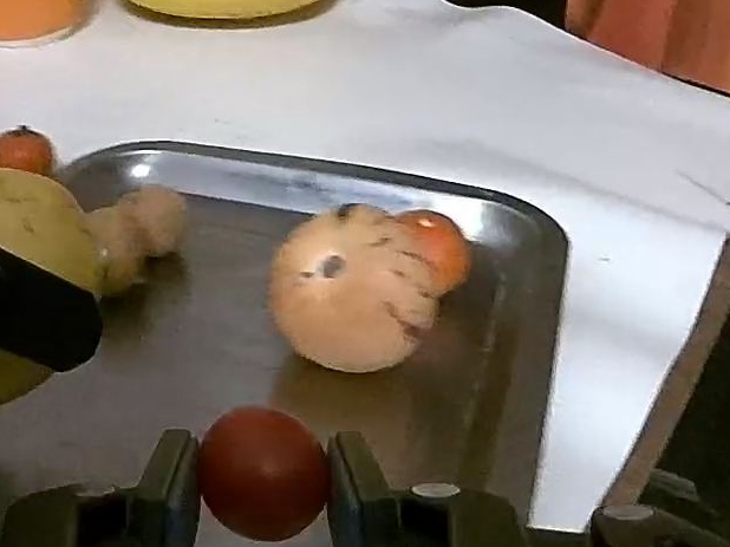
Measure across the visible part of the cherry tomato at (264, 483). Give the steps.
Physical size ≈ 2.1 cm
Endpoints: (264, 407), (264, 541)
Apparent size = 541 - 407 = 134 px
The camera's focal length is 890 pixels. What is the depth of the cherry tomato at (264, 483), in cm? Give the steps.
Depth = focal length · physical size / apparent size = 890 · 2.1 / 134 = 13.9 cm
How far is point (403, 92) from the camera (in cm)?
48.5
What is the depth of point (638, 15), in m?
0.785
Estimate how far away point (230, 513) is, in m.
0.133
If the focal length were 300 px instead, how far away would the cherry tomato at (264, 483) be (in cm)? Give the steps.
Depth = focal length · physical size / apparent size = 300 · 2.1 / 134 = 4.7 cm
